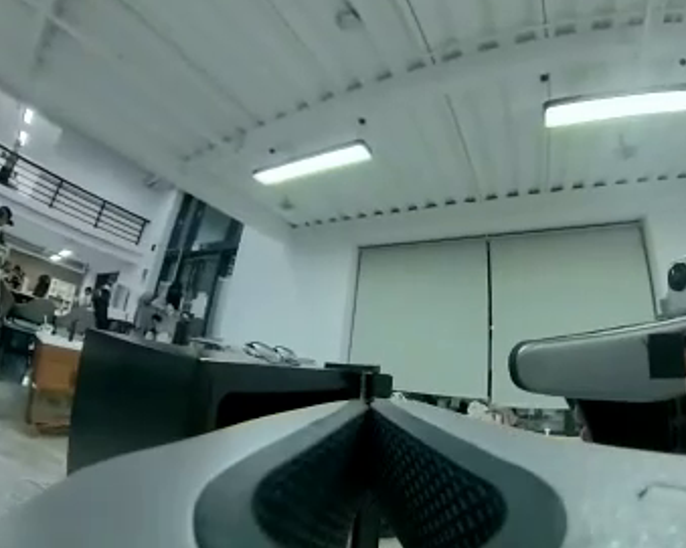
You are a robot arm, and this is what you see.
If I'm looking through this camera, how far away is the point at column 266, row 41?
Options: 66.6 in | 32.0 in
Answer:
66.6 in
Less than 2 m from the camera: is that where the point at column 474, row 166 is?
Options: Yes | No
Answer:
No
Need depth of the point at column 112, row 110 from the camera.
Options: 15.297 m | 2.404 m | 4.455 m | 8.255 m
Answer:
2.404 m
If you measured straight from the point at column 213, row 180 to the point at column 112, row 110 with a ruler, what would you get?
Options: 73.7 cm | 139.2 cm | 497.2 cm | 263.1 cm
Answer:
139.2 cm
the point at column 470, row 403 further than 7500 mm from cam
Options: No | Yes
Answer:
No
